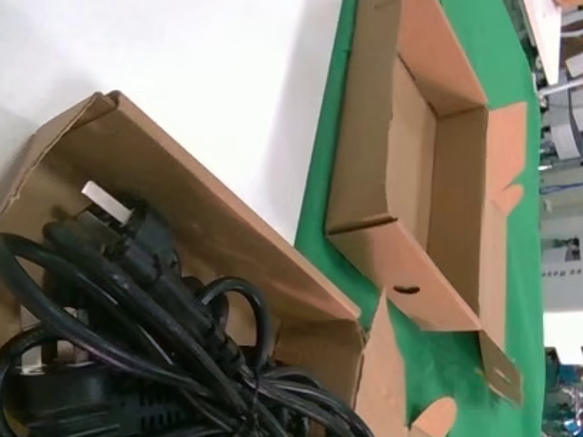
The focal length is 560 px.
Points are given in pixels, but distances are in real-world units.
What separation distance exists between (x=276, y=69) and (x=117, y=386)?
0.259 metres

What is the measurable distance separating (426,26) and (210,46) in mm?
251

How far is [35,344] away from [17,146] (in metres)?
0.084

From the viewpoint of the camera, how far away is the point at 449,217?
0.543 meters

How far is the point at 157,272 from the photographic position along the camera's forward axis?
19.3 cm

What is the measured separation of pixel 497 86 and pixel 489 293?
0.341m

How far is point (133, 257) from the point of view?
0.618 ft

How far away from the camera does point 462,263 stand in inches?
20.17

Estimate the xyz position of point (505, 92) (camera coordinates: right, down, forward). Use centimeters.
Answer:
(31.3, -18.5, 86.8)

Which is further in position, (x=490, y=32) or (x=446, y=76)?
(x=490, y=32)

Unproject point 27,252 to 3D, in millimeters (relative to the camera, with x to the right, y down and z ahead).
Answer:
(-82, 10, 167)

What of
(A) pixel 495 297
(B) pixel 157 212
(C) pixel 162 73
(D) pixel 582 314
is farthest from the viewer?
(D) pixel 582 314

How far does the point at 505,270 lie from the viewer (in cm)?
72.6

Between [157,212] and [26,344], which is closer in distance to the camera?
[26,344]

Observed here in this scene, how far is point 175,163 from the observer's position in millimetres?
207

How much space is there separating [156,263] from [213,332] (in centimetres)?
3.3

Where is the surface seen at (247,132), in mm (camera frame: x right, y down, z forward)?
(-27, -53, 349)

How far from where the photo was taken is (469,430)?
1.807 feet

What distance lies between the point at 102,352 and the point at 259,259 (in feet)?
0.323

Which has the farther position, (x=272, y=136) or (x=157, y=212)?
(x=272, y=136)

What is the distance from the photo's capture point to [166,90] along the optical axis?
11.69 inches

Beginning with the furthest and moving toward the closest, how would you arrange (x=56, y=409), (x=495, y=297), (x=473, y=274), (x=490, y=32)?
(x=490, y=32) > (x=495, y=297) > (x=473, y=274) > (x=56, y=409)

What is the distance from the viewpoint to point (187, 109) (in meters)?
0.308
